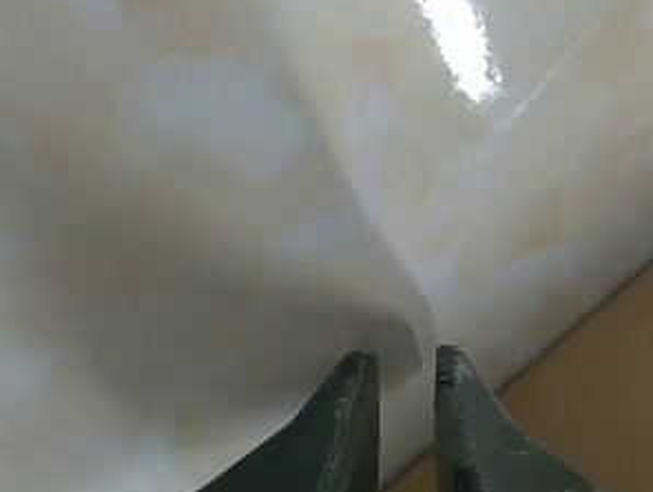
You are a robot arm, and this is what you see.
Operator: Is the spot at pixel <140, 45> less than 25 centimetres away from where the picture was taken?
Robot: Yes.
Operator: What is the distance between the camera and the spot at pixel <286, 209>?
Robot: Around 13.0 centimetres.
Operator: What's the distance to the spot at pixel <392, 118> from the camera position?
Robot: Around 12.9 centimetres.
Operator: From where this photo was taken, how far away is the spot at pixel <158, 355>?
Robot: Around 13.3 centimetres.
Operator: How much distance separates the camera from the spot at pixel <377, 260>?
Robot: Around 14.0 centimetres.
